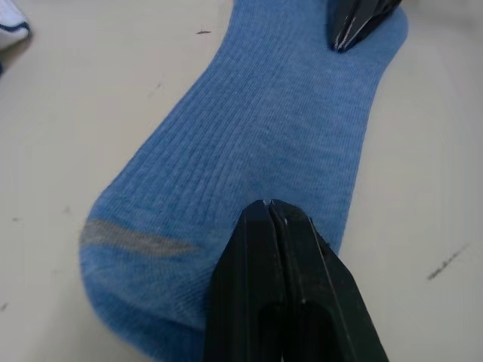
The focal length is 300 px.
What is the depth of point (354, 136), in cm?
11.9
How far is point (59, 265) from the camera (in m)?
0.089
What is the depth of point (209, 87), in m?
0.129
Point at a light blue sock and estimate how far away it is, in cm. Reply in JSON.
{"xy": [269, 126], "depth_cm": 11.7}
